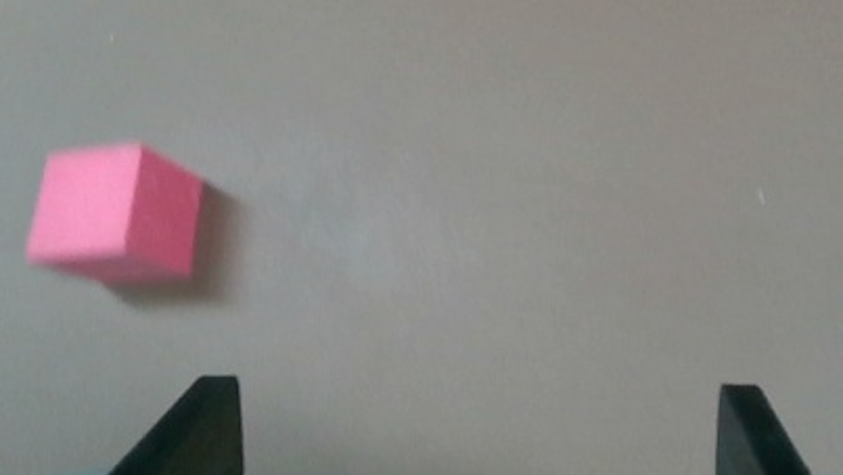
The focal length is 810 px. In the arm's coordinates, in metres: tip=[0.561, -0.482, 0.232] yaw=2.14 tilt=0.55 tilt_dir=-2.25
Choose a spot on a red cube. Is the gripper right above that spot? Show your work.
Red cube: at (111, 212)
Where the gripper would land: (612, 465)
Gap right in the image ≈ -0.244 m
Gap up in the image ≈ 0.123 m
Image right, in the arm's axes = (cos(yaw), sin(yaw)) = (cos(2.14), sin(2.14)) = (-0.539, 0.842)
Image up, in the arm's axes = (-sin(yaw), cos(yaw)) = (-0.842, -0.539)
Move = gap right * image right + gap up * image up = -0.244 * (-0.539, 0.842) + 0.123 * (-0.842, -0.539) = (0.028, -0.272) m
Target = tip + move = (0.561, -0.482) + (0.028, -0.272) = (0.589, -0.754) m
Length of the move = sqrt(0.028^2 + (-0.272)^2) = 0.273 m
Lined up (within 0.02 m)? 0.273 >= 0.02, so no
